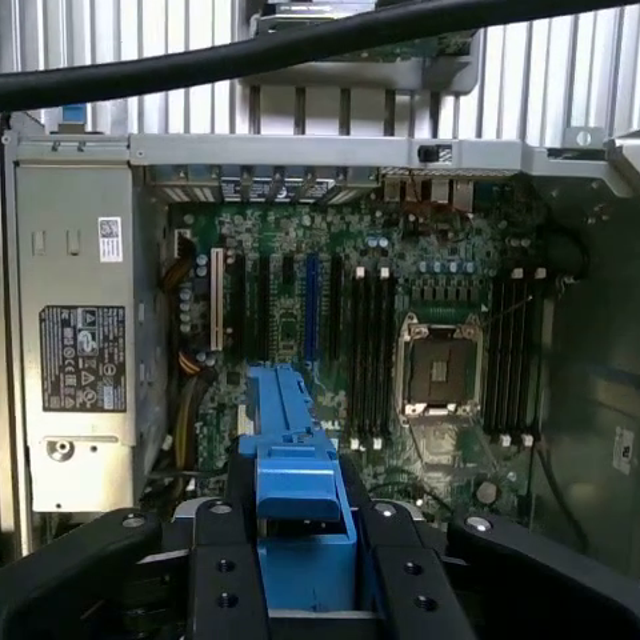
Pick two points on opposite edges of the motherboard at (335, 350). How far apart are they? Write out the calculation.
Physical size ≈ 31.7 cm
Endpoints: (180, 353), (538, 348)
Apparent size = √((538 − 180)² + (353 − 348)²) = 358 px
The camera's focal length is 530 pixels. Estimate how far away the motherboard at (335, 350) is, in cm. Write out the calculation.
Distance from the camera = focal length × physical size ÷ apparent size = 530 × 31.7 ÷ 358 = 46.9 cm
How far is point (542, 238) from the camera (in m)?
0.455
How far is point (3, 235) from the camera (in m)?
0.463
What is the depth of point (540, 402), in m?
0.469
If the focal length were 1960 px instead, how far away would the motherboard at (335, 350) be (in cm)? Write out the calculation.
Distance from the camera = focal length × physical size ÷ apparent size = 1960 × 31.7 ÷ 358 = 173.6 cm
